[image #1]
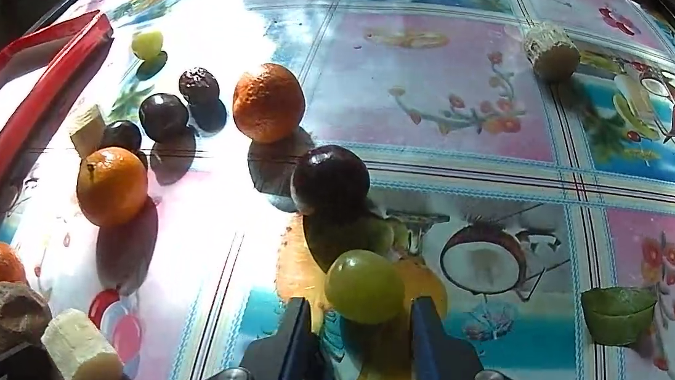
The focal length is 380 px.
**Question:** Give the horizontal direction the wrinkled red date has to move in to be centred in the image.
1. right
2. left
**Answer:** 1.

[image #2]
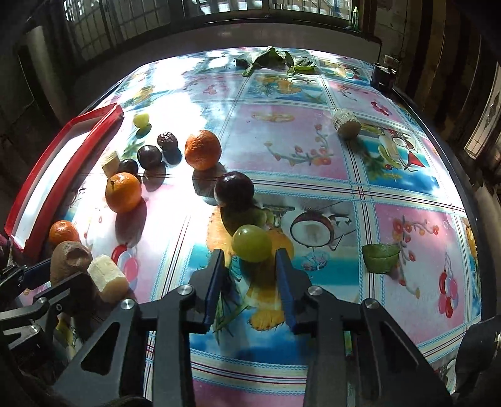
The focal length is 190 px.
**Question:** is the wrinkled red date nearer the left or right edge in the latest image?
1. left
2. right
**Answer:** 1.

